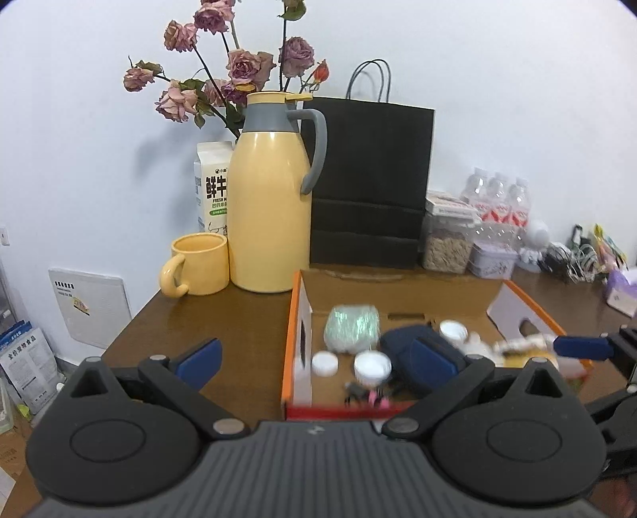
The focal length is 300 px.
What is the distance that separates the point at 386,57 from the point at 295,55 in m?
0.270

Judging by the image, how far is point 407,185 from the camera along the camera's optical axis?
1.758ft

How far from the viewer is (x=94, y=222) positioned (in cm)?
71.8

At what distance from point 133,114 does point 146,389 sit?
2.619 feet

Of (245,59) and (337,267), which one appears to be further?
(337,267)

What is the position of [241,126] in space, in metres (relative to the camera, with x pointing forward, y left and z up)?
(0.500, 0.141, 0.260)

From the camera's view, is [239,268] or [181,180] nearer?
[239,268]

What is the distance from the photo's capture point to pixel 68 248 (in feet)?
2.491

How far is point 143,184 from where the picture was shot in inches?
26.46

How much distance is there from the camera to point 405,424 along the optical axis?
0.060 metres

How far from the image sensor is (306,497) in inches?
1.56

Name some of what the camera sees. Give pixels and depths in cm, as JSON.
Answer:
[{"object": "open cardboard box", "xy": [296, 318], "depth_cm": 29.3}, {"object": "glittery pale-green pouch", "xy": [352, 328], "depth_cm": 31.7}, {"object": "black paper bag", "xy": [370, 183], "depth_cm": 54.7}, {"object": "milk carton", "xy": [212, 187], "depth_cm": 49.2}, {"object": "yellow thermos", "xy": [270, 207], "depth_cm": 42.2}, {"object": "yellow mug", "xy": [198, 264], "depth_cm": 43.1}]

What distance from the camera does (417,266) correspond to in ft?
2.011

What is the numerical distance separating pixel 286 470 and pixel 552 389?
0.270ft

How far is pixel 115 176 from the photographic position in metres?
0.663

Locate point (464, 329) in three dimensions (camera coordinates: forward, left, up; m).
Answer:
(0.371, -0.205, -0.088)

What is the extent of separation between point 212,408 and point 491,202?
72.4cm

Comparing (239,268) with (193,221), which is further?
(193,221)
